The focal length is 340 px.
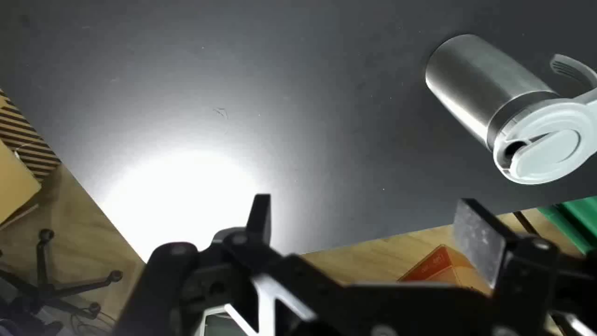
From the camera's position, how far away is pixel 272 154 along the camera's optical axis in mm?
611

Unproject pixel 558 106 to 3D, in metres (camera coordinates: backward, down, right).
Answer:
(-0.298, -0.056, 0.224)

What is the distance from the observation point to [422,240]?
5.867ft

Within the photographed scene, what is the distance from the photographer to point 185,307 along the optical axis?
0.323 feet

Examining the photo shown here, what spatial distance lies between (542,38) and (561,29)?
2.5 centimetres

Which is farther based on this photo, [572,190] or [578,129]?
[572,190]

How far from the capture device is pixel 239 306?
0.114 m

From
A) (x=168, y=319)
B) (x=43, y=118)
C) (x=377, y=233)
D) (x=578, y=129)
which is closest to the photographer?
(x=168, y=319)

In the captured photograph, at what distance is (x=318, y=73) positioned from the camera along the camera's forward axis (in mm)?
525

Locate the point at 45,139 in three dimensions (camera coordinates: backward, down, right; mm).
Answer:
(-595, -52, -442)

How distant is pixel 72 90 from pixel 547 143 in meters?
0.640

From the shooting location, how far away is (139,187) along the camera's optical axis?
656 millimetres

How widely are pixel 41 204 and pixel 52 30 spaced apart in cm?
159.3

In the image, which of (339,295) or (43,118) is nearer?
(339,295)

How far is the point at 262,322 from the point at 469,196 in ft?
2.156

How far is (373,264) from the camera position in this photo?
6.212ft

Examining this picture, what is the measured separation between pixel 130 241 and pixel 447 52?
70.5 centimetres

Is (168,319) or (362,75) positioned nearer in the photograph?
(168,319)

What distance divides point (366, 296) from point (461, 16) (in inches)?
19.98

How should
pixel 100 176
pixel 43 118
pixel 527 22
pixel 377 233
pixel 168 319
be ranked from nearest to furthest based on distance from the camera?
pixel 168 319 → pixel 527 22 → pixel 43 118 → pixel 100 176 → pixel 377 233

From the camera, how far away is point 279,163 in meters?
0.623

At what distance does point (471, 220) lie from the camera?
0.146 meters

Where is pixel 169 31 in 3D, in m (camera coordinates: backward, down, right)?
(-0.491, -0.198, -0.188)
